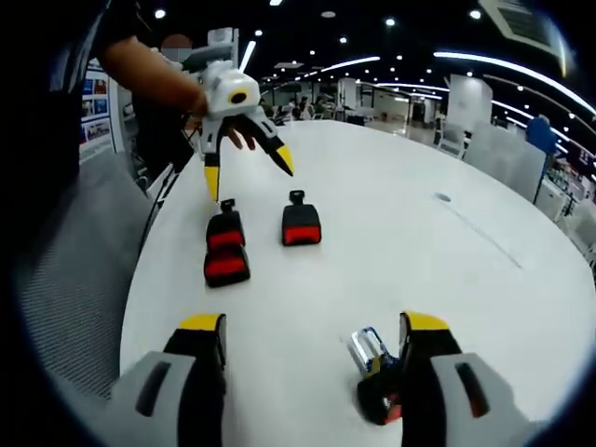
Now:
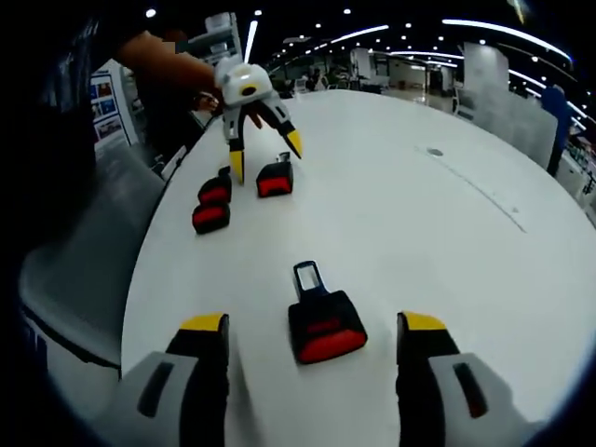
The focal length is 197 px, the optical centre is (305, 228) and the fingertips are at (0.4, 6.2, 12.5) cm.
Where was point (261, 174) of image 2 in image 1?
[284, 221]
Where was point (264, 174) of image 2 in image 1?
[287, 221]
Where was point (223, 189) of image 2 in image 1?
[236, 233]
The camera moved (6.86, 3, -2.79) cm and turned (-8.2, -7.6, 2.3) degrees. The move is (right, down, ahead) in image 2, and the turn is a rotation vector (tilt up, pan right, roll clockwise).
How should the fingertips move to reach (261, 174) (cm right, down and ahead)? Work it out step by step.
In image 1: (284, 221)
Lens distortion: small
With the camera's turn undone = (284, 221) rotated by (8.2, 7.6, -2.3) degrees = (309, 193)
Shift in x = 309 - 261 = 48 px
Pixels from centre = 309 - 305 = 4 px
Depth = (focal length * move right - pixels from centre * move ahead) / shift = (197 * 6.86 - 4 * (-2.79)) / 48 = (1351.42 - (-11.16)) / 48 = 1362.58 / 48 = 28.4 cm
Right of the camera ~ -6.7 cm
Down from the camera ~ -8.1 cm
From the fingertips = (right, down, depth) - fingertips = (-6.7, -8.1, 28.4) - (0.4, 6.2, 12.5) = (-7.1, -14.3, 15.9) cm
Would the fingertips close on that exact spot? no
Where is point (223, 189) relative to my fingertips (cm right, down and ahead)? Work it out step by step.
In image 1: (236, 233)
Lens distortion: too large to triangulate
Depth ~ 26.9 cm
Right of the camera ~ -12.2 cm
Down from the camera ~ -5.8 cm
From the fingertips = (right, down, depth) - fingertips = (-12.2, -5.8, 26.9) - (0.4, 6.2, 12.5) = (-12.6, -12.0, 14.4) cm
Would the fingertips close on that exact spot? no
